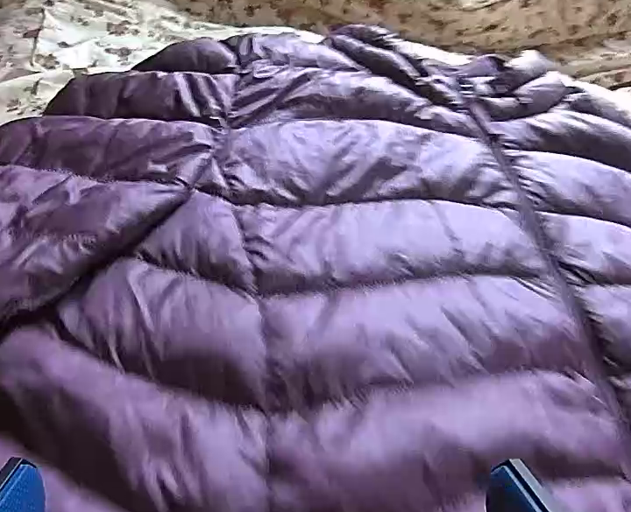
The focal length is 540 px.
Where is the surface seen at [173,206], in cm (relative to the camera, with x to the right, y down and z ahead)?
(-5.7, -2.1, 21.5)

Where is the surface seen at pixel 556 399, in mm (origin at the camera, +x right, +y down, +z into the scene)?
(88, 49, 178)

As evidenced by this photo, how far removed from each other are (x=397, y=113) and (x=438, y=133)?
0.088 ft

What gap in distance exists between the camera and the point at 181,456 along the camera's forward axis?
0.447 feet

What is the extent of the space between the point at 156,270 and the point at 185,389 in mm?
52

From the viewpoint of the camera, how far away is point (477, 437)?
0.155 m

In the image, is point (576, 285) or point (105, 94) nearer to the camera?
point (576, 285)

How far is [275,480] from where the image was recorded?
0.451 feet

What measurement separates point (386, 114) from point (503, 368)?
17.1cm

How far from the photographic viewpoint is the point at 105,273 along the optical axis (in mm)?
185

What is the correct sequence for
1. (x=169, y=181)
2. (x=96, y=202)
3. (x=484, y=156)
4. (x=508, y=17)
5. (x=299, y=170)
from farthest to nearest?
1. (x=508, y=17)
2. (x=484, y=156)
3. (x=299, y=170)
4. (x=169, y=181)
5. (x=96, y=202)

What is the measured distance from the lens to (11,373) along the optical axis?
0.143 m

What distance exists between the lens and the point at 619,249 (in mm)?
258

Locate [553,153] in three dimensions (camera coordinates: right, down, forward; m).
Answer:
(0.151, -0.068, 0.318)

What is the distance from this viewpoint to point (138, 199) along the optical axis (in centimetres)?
20.6

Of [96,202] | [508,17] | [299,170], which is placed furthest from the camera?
[508,17]

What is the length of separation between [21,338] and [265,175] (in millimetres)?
129

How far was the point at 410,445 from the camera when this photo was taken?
0.487ft

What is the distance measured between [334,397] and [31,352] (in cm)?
9.5

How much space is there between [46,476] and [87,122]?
0.180 metres

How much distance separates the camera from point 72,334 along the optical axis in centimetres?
16.3

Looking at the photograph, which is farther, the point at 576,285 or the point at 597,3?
the point at 597,3

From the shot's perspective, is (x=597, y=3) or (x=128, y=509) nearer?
(x=128, y=509)
